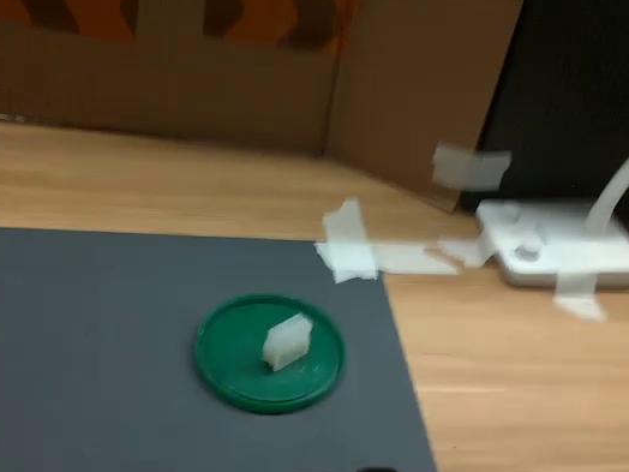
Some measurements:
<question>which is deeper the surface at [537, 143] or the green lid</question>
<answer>The surface at [537, 143] is farther.</answer>
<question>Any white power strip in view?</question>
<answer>Yes.</answer>
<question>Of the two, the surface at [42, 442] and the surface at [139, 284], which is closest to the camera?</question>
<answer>The surface at [42, 442], it seems.</answer>
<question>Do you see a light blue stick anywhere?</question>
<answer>No.</answer>
